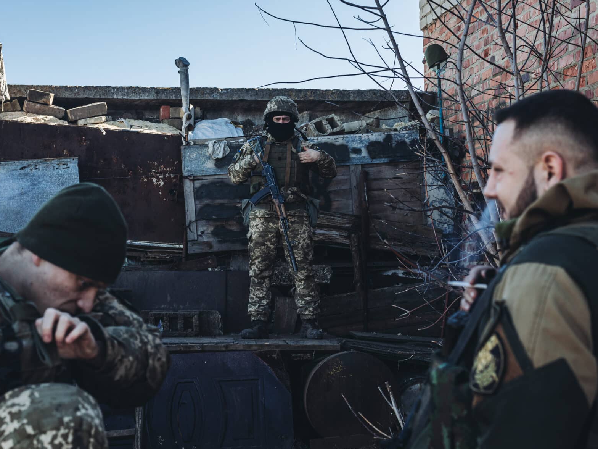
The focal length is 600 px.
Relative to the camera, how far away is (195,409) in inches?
191

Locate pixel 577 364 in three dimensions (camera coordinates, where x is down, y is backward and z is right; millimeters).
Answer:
(264, -1131, 529)

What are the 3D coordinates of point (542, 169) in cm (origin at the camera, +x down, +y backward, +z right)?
(-13, -143, 59)

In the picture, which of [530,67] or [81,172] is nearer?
[530,67]

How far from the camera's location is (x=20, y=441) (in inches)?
62.8

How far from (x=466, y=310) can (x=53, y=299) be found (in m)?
1.26

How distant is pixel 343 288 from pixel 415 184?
1510 mm

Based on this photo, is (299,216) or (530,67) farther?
(299,216)

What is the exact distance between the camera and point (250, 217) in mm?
5832

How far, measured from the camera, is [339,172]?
23.2 feet

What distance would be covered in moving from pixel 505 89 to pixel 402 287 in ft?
8.10

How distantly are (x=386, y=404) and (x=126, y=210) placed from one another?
11.8 feet

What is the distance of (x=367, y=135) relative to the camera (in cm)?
713

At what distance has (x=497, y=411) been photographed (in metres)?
1.18

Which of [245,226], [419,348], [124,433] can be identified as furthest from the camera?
[245,226]

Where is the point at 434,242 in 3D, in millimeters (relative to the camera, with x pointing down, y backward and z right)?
(204, -6721, 1533)

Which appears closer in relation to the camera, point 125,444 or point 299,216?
point 125,444

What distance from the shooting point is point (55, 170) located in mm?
6615

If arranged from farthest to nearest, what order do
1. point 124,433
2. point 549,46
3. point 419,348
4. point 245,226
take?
point 245,226, point 419,348, point 124,433, point 549,46

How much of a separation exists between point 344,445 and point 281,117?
305cm

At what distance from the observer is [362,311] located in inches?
247

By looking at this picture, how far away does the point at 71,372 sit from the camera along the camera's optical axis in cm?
193

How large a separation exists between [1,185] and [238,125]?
9.48ft
